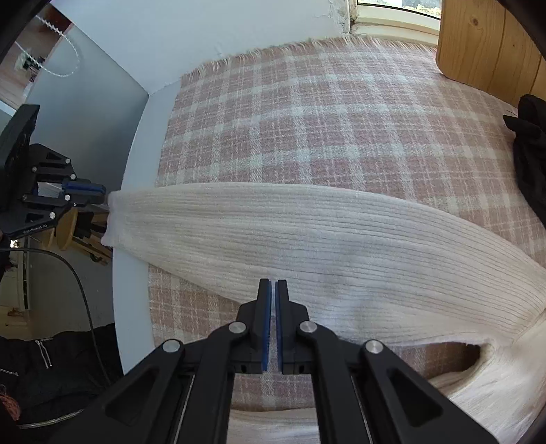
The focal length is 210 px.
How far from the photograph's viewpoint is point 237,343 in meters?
0.072

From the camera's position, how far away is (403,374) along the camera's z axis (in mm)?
48

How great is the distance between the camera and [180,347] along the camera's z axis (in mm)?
64

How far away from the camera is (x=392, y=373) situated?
5.1 centimetres

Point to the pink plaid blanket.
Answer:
[307, 119]

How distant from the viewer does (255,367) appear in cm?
6.4

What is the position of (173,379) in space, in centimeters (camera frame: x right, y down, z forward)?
(-3.3, 5.1, 5.0)

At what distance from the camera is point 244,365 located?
6.5 cm

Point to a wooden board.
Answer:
[487,45]

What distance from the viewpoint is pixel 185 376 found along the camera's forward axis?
0.059 meters

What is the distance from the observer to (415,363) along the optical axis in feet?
0.427
